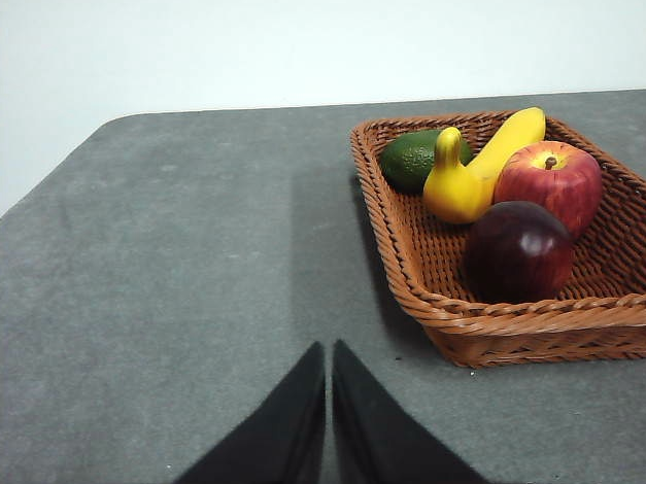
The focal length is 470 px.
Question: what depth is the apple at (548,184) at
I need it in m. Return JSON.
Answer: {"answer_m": 0.310}

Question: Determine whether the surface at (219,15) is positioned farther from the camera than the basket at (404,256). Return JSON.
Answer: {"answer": true}

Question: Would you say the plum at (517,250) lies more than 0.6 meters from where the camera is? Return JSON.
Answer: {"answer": false}

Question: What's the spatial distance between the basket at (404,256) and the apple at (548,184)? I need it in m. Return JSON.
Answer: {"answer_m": 0.126}

